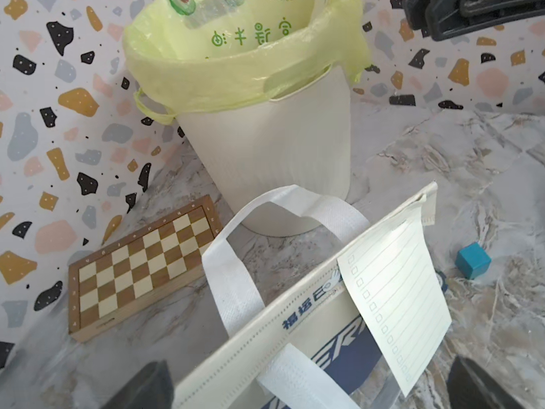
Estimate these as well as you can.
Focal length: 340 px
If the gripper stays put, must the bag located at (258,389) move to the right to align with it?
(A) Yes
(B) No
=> A
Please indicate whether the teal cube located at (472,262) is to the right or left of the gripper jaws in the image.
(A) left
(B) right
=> B
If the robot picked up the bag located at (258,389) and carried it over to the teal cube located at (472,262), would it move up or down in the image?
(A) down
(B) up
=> B
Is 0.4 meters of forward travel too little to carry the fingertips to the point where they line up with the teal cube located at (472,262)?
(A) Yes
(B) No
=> B
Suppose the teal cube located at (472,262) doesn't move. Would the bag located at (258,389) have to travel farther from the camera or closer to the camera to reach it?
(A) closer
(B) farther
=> B
